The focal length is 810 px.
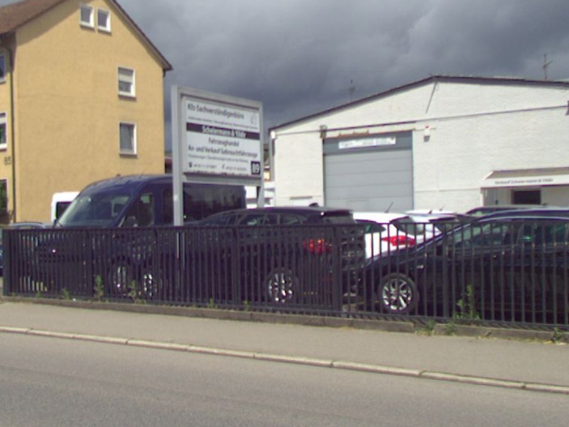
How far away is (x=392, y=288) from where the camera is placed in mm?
11871

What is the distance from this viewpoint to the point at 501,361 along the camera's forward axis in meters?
8.83

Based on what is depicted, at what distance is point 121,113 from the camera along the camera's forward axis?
1492 inches

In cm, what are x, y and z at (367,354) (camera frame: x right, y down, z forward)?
(90, 155, 935)

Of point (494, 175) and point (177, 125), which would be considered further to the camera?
point (494, 175)

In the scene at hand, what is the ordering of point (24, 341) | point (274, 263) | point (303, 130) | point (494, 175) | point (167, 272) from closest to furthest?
point (24, 341) < point (274, 263) < point (167, 272) < point (494, 175) < point (303, 130)

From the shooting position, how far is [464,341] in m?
10.1

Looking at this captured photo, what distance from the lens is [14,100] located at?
1275 inches

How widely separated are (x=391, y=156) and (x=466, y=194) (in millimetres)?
3438

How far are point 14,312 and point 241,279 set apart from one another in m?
4.36

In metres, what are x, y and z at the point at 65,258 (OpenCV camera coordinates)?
(-4.02, 0.80, 14.43)

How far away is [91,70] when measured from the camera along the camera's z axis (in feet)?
119

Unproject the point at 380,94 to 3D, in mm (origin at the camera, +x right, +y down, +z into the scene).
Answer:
(3777, -4675, 33604)

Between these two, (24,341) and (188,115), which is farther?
(188,115)

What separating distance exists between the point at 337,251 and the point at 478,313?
80.2 inches

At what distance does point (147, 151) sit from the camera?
129 feet

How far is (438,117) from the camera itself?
32.4 metres

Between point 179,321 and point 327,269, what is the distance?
8.17 feet

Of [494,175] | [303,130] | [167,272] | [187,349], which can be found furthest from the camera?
[303,130]

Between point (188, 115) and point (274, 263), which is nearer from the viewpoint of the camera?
point (274, 263)

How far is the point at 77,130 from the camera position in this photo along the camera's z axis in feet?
116

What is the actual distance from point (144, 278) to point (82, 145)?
2360cm

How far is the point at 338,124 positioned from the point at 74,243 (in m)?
21.4
